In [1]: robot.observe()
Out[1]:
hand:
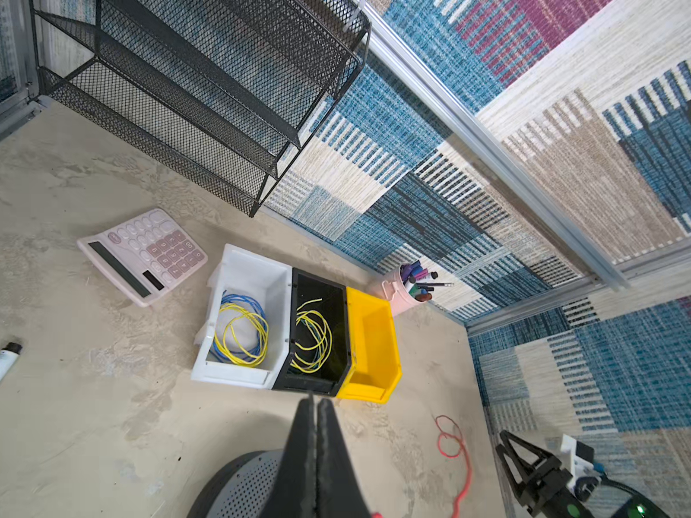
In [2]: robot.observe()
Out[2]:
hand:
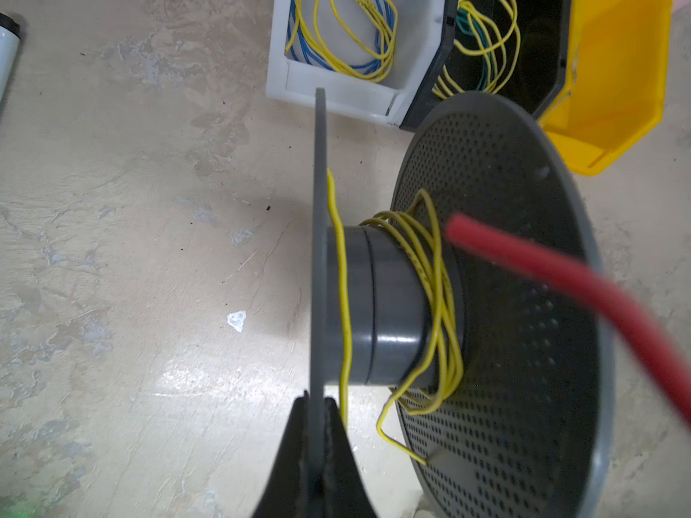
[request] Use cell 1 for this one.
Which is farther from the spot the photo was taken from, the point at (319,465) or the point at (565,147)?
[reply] The point at (565,147)
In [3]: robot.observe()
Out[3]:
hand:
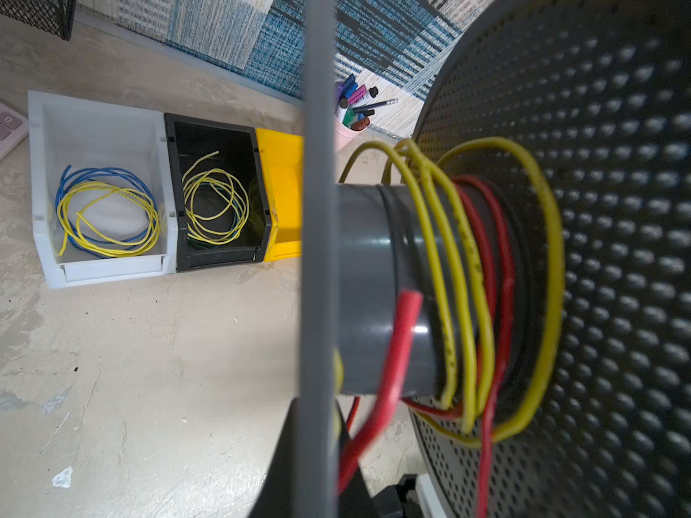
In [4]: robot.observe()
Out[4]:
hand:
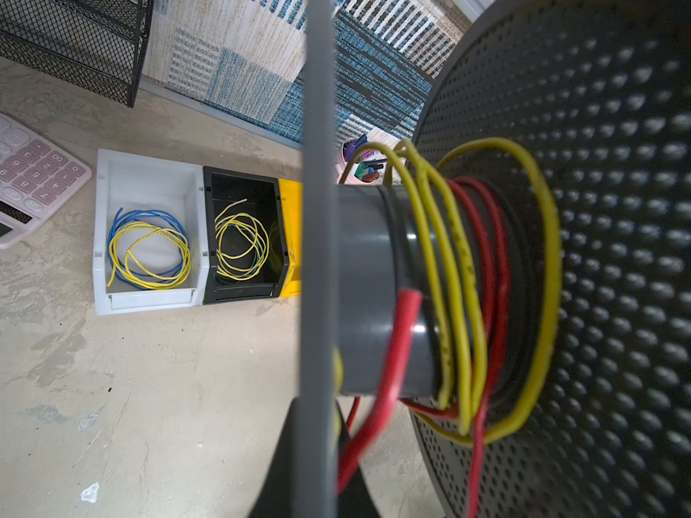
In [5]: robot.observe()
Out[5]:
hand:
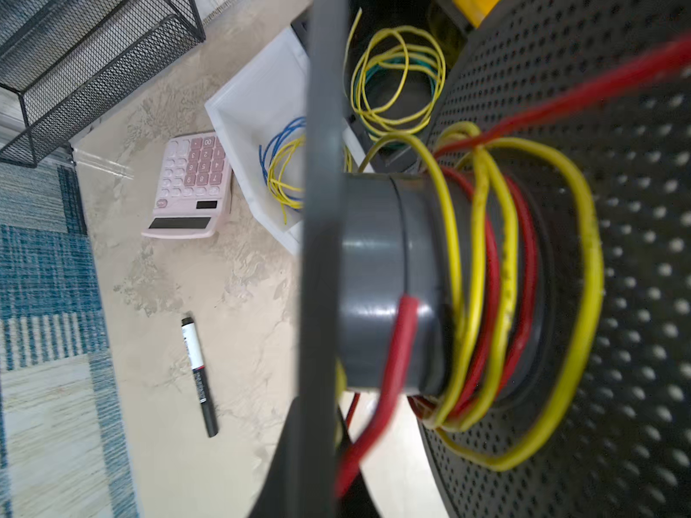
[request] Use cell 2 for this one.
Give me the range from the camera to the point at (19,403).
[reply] 201mm
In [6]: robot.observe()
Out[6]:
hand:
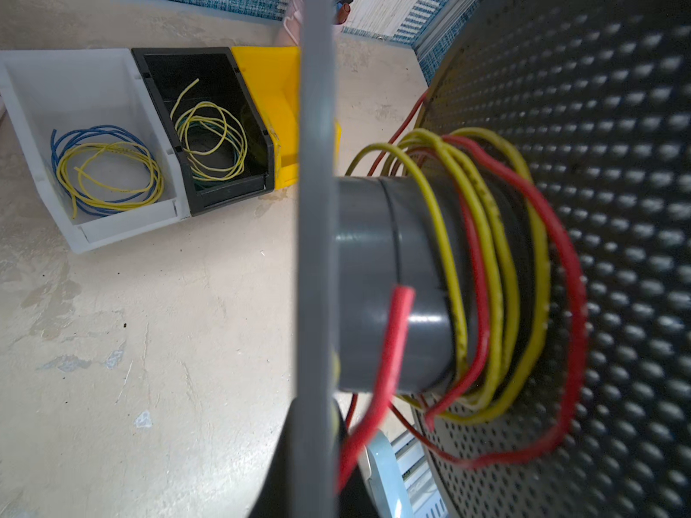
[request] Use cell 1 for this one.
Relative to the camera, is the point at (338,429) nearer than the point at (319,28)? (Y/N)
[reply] Y
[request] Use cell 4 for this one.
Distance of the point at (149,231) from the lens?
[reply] 389mm
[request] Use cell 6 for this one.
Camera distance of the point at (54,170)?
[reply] 274mm
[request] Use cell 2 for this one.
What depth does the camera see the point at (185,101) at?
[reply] 231mm
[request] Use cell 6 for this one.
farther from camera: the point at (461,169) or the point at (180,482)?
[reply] The point at (180,482)
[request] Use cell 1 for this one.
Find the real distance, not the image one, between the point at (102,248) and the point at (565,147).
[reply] 754mm
